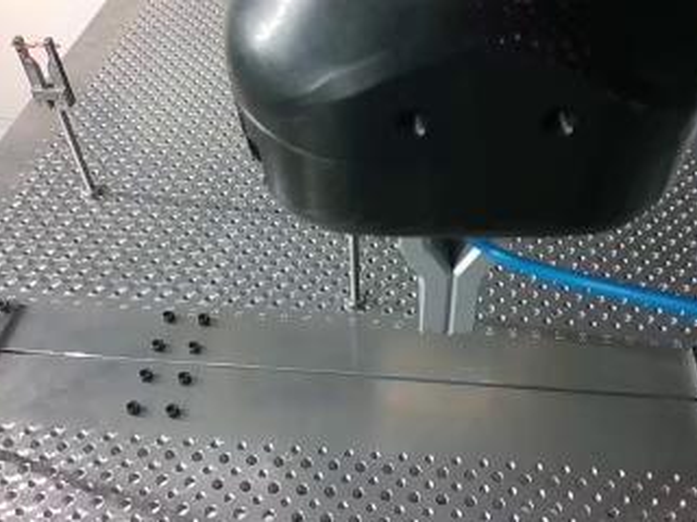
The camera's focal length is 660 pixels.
The plain metal strip located at [364, 368] is at a depth of twenty-one inches.
From the lens, the spot at [436, 429] is about twenty inches away.
When the spot at [194, 462] and the spot at [275, 272] are compared by distance to the camera, the closer is the spot at [194, 462].
